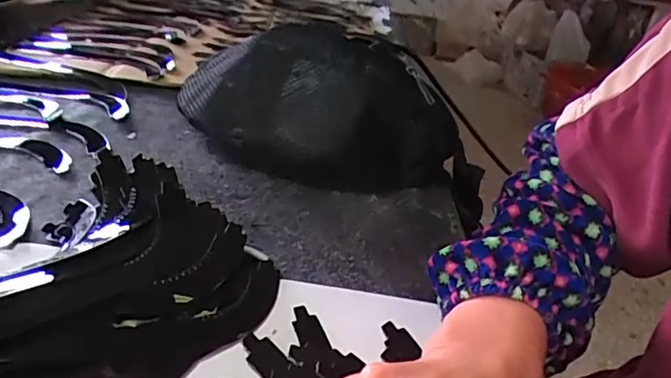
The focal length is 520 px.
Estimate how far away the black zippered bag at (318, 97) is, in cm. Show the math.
Edge pixels: (198, 67), (456, 152)
True size: about 23.8 cm
Size in the image = sqrt((456 - 198)^2 + (152 - 67)^2) = 272 px
Depth = focal length * true size / size in the image = 520 * 23.8 / 272 = 45.5 cm
